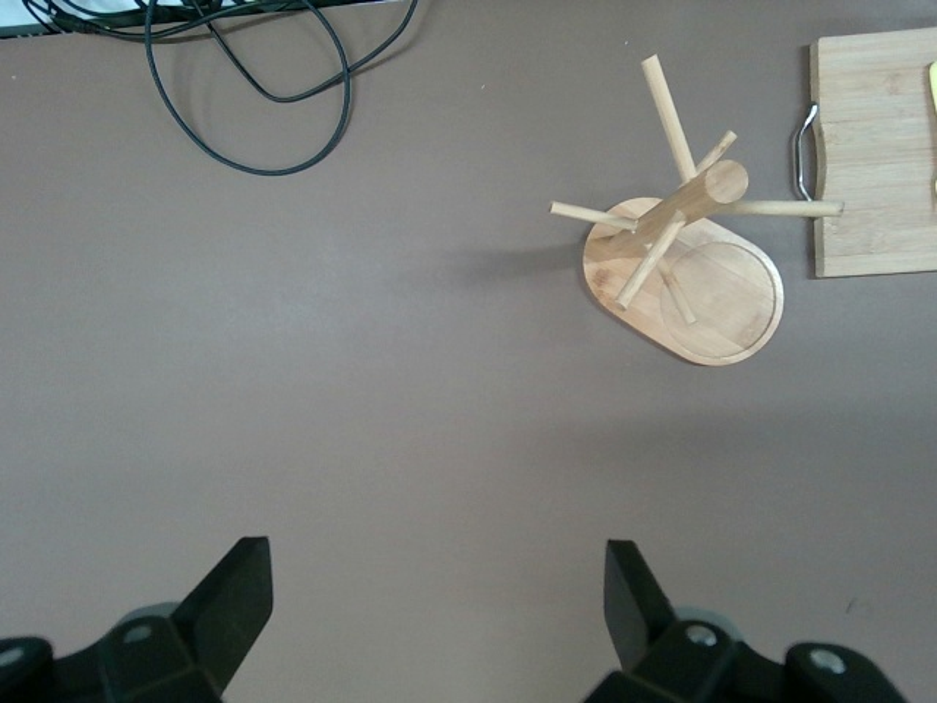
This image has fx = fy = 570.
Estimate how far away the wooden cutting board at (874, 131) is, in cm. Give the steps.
True size ~ 23.6 cm
Edge pixels: (874, 34), (874, 273)
Size in pixels = 273 - 34 = 239 px
Depth = focal length * true size / size in pixels = 570 * 23.6 / 239 = 56.3 cm
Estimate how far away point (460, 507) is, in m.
0.627
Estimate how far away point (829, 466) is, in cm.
60.7
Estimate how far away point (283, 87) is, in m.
0.606
